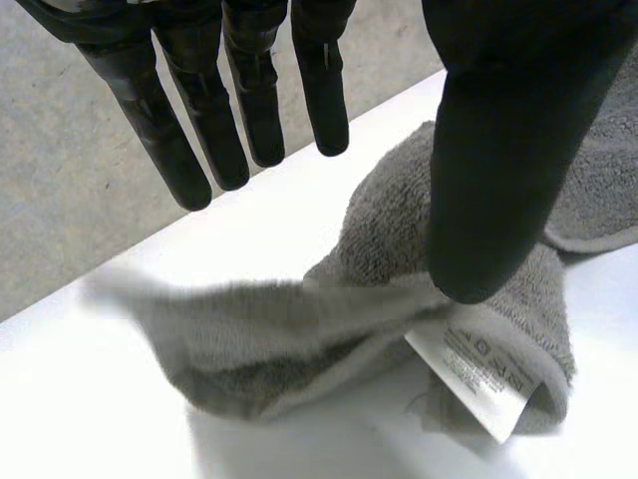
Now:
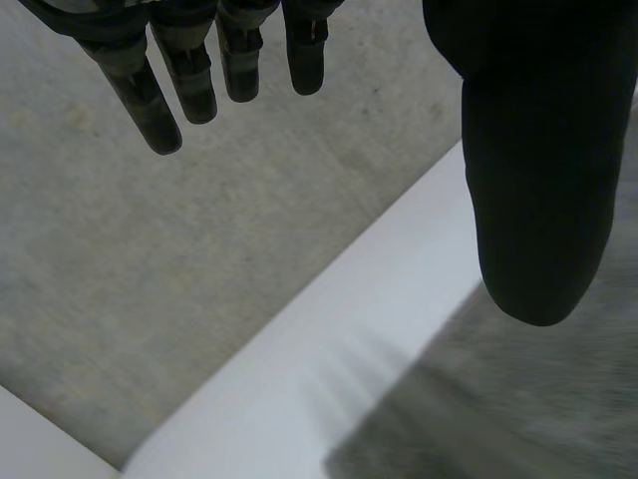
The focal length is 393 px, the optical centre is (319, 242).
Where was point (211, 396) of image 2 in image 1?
[34, 314]
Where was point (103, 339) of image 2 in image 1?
out of view
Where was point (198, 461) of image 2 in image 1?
out of view
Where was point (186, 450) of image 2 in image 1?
out of view
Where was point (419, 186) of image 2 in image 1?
[296, 155]
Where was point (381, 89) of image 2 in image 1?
[279, 54]
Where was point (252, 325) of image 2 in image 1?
[100, 254]
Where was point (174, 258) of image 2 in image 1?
[20, 166]
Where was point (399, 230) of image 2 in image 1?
[262, 187]
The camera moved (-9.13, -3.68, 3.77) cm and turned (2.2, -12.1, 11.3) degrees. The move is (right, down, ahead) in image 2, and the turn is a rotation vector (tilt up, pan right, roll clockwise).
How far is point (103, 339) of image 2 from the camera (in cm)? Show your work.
Match in image 1: out of view, so can't triangulate
Depth by eye ~ 56.9 cm
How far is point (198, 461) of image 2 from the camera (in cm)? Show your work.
Match in image 1: out of view, so can't triangulate
Depth by eye ~ 45.8 cm
